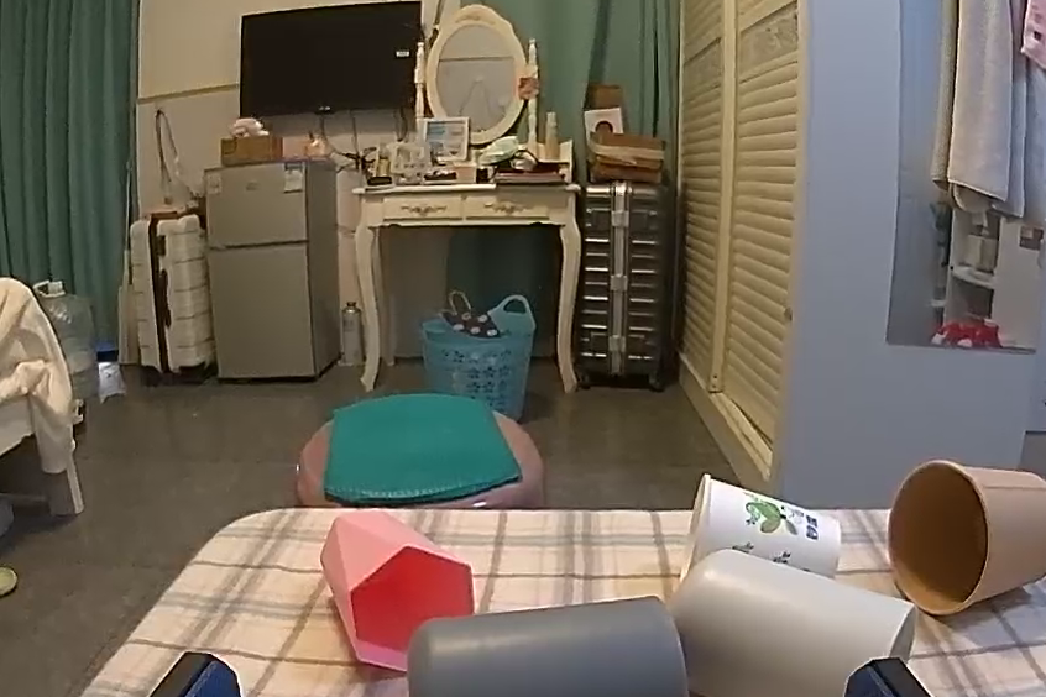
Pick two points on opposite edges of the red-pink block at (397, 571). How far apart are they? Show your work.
Physical size ≈ 5.6 cm
Endpoints: (340, 618), (432, 543)
Size in pixels = √((432 - 340)² + (618 - 543)²) = 119 px
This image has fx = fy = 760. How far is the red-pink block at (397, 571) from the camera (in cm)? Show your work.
Depth = focal length · physical size / size in pixels = 760 · 5.6 / 119 = 35.8 cm
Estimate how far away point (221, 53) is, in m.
2.606
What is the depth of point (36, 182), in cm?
280.4
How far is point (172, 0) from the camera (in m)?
2.521
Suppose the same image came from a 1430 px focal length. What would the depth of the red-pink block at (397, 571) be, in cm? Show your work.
Depth = focal length · physical size / size in pixels = 1430 · 5.6 / 119 = 67.3 cm
